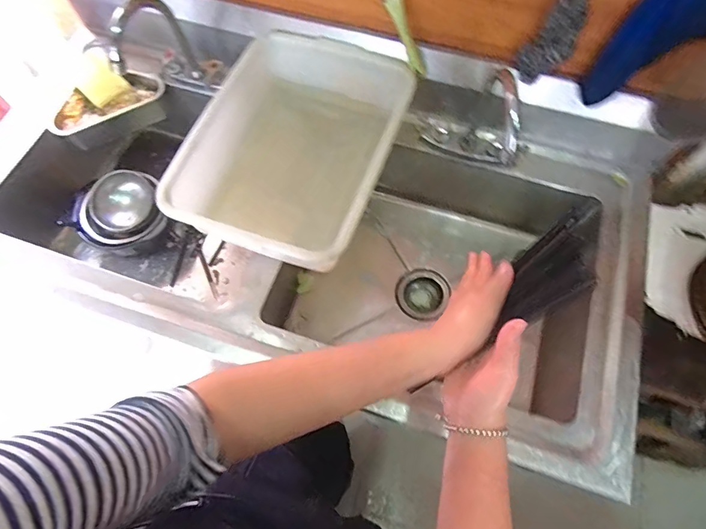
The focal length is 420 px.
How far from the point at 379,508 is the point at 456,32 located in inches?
45.77

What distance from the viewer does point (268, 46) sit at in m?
0.719

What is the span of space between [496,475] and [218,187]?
0.571 m

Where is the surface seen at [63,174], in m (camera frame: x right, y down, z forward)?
(-0.605, -0.187, 0.881)

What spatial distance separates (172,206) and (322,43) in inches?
15.69

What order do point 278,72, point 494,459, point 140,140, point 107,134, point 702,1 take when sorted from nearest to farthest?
1. point 494,459
2. point 702,1
3. point 278,72
4. point 107,134
5. point 140,140

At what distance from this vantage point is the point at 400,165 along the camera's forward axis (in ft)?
2.818

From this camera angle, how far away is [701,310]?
0.593 meters

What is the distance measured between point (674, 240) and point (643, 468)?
87.6cm

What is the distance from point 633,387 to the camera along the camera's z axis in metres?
0.594

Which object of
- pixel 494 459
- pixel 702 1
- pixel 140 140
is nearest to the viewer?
pixel 494 459

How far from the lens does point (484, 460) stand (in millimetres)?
355

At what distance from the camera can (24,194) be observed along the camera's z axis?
855 millimetres

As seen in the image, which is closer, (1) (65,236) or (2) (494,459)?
(2) (494,459)

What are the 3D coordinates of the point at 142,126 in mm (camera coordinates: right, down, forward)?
(-431, -283, 863)

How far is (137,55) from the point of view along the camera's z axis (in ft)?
2.671

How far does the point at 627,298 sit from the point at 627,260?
0.068 m

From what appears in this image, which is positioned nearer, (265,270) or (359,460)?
(265,270)

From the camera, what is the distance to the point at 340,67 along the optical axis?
76.7 centimetres

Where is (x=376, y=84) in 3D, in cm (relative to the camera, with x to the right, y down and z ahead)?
(4.4, -33.4, 78.0)

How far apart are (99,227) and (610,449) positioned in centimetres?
92.9

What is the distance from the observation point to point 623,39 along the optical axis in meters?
0.579

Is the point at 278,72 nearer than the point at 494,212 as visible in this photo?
Yes
